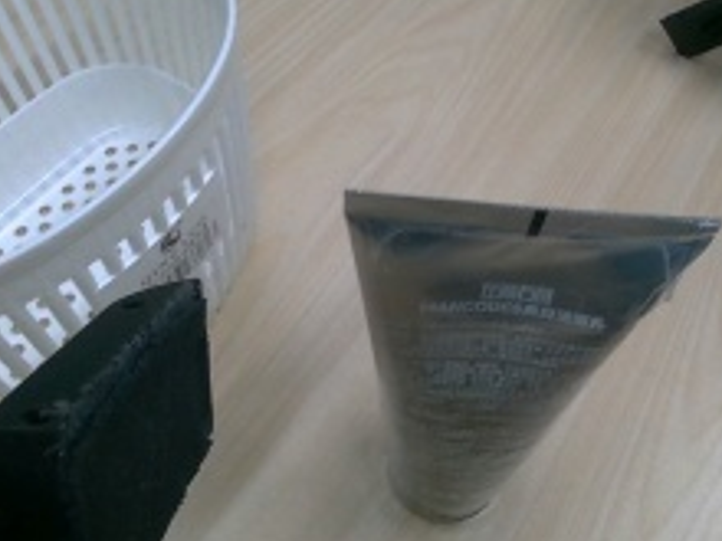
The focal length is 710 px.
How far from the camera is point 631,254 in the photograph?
4.49 inches

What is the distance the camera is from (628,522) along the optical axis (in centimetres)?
22.5

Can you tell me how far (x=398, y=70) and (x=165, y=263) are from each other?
176 mm

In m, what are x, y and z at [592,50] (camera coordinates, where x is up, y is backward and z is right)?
(0.109, -0.344, 0.115)

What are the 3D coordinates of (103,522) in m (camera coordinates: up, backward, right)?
(-0.025, -0.072, -0.025)

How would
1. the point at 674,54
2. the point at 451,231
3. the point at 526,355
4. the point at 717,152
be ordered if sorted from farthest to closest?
1. the point at 674,54
2. the point at 717,152
3. the point at 526,355
4. the point at 451,231

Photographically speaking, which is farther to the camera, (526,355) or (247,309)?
(247,309)

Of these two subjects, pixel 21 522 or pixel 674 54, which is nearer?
pixel 21 522

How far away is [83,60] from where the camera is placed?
0.919 feet

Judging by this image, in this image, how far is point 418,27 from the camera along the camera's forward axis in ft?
1.15

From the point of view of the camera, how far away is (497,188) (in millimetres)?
298

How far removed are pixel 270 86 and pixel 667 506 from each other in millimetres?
236

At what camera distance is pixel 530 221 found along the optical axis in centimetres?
11.1

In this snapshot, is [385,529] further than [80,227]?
Yes

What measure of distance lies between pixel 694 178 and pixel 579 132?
5.4cm

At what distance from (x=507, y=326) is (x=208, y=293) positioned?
0.450 ft

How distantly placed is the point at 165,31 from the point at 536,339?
0.635 ft

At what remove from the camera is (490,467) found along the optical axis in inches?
7.03

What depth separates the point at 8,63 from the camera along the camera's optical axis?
26.0 cm

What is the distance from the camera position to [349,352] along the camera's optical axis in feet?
0.84

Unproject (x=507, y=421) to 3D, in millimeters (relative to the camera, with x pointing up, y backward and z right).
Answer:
(-33, -154, 32)

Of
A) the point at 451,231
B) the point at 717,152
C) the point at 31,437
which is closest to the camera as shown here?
the point at 31,437

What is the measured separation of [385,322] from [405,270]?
1.8 cm
